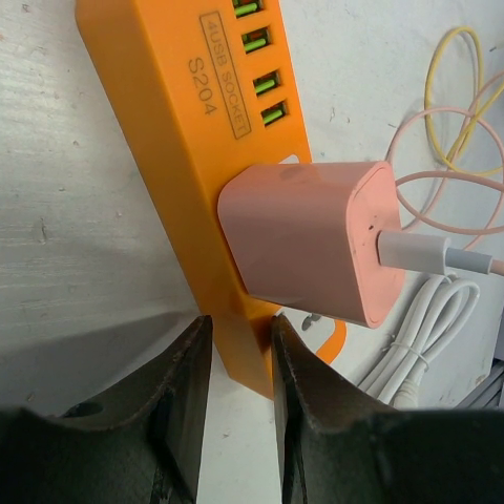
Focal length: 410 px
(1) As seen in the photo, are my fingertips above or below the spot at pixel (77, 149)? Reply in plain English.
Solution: In the photo, the fingertips are below the spot at pixel (77, 149).
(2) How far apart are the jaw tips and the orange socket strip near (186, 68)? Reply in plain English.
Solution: I'd put it at 8.5 cm.
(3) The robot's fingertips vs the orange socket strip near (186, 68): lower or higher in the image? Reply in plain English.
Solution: In the image, the robot's fingertips appear lower than the orange socket strip near (186, 68).
